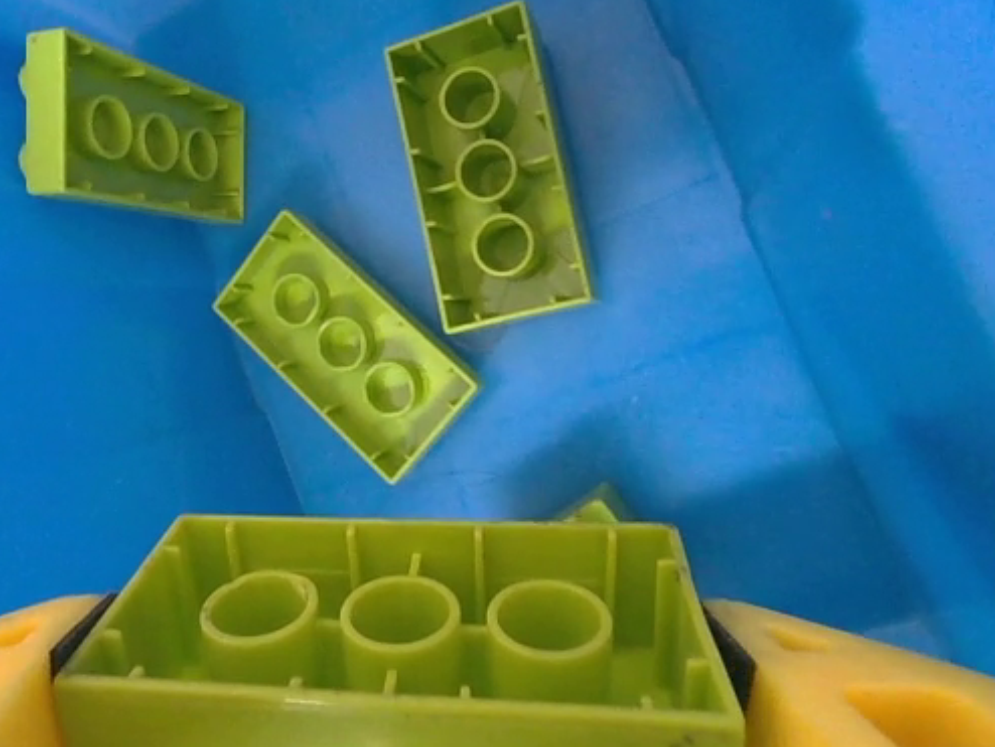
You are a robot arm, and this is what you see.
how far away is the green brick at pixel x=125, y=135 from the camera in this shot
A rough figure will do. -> Approximately 7 in
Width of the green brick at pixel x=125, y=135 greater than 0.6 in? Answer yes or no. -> Yes
